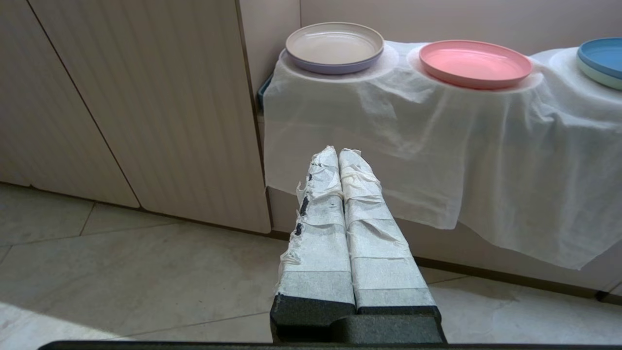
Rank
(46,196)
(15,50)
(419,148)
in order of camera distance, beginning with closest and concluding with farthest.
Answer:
(419,148) → (15,50) → (46,196)

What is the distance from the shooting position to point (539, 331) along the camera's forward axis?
69.7cm

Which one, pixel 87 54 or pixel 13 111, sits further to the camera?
pixel 13 111

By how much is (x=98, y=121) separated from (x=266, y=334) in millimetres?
632

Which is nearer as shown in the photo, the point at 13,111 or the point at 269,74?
the point at 269,74

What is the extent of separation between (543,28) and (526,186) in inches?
16.09

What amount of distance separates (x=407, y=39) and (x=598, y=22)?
1.297 feet

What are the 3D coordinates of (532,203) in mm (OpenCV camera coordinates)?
(404, 45, 573)

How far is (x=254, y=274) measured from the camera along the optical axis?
2.703 ft

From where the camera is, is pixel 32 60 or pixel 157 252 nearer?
pixel 32 60

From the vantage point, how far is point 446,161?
54.8 centimetres

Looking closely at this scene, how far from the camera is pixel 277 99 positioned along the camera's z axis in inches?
23.18

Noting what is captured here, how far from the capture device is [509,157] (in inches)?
21.42

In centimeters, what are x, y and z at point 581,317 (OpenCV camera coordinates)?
(61.8, 31.9, 71.6)

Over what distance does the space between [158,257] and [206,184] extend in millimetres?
272

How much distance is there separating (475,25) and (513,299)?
2.162ft

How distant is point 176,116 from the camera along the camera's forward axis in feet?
2.179

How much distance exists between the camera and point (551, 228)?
1.915 feet

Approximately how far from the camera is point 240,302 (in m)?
0.770

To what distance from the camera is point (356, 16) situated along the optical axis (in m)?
0.795

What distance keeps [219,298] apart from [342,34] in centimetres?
68.8

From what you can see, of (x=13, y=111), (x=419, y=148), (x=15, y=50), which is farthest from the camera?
(x=13, y=111)

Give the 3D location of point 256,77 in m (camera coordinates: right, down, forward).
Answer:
(-0.105, -0.192, 0.598)
